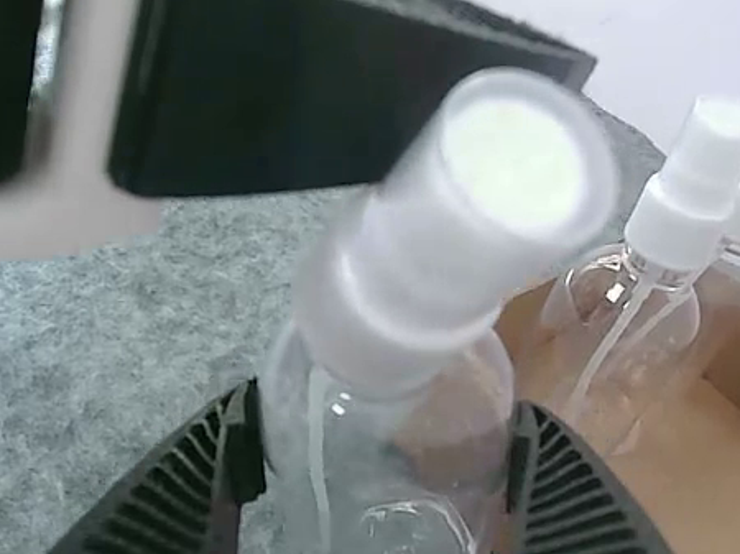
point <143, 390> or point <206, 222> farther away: Point <206, 222>
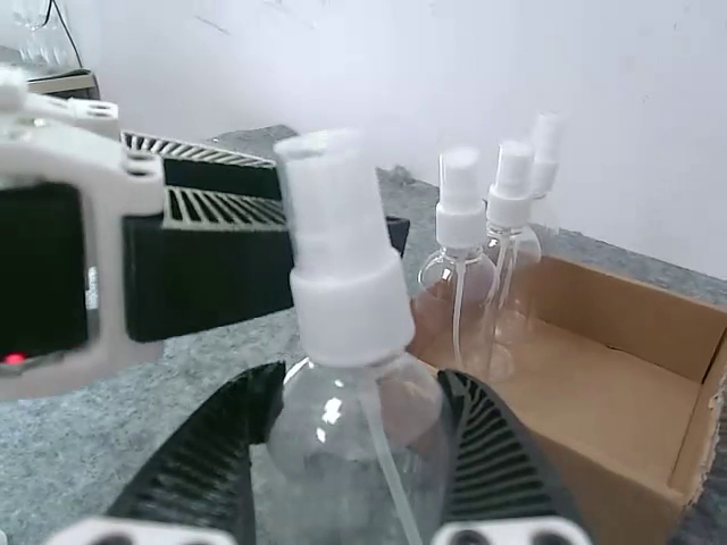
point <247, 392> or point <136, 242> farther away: Point <247, 392>
